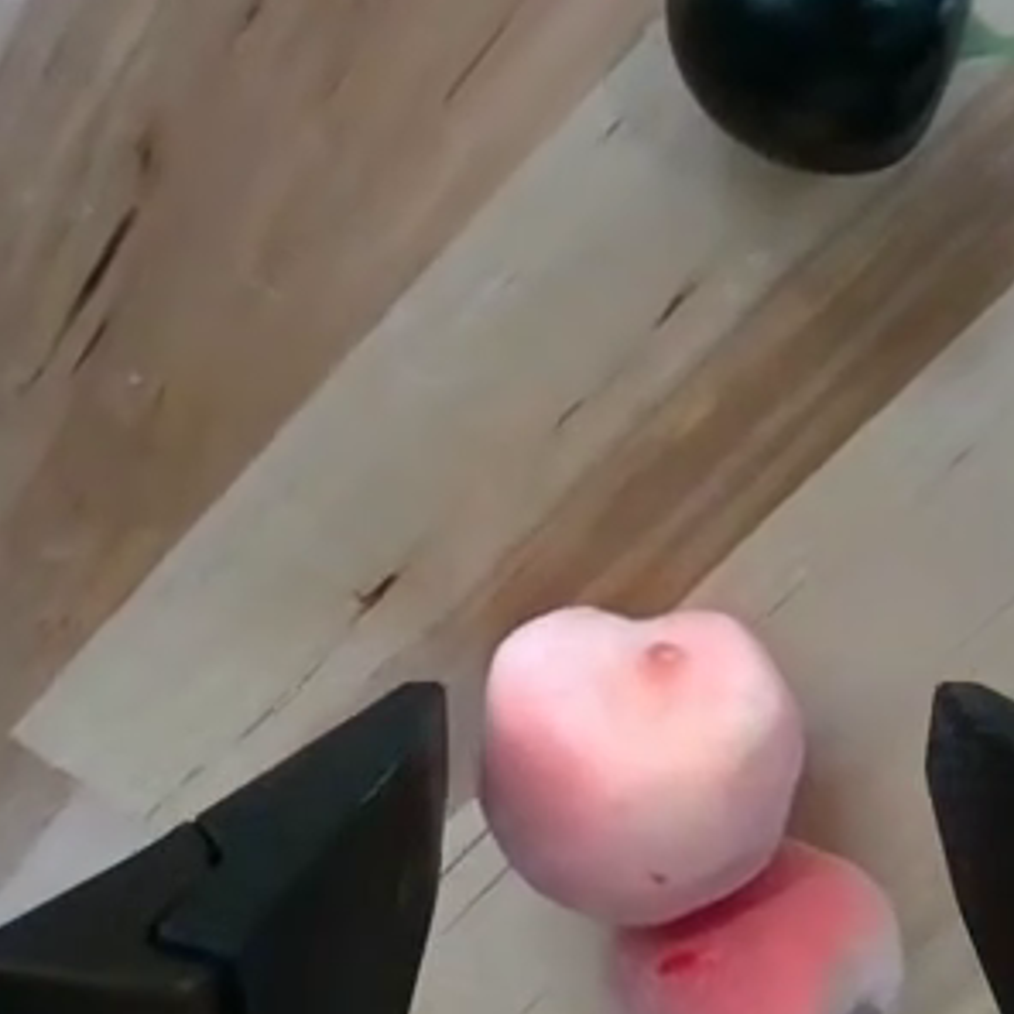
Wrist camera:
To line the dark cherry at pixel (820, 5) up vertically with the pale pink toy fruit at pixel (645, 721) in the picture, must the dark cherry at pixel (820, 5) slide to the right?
No.

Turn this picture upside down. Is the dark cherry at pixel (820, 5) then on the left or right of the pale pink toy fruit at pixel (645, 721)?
Left.

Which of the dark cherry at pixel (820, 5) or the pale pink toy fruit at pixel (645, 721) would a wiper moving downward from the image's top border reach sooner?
The dark cherry.

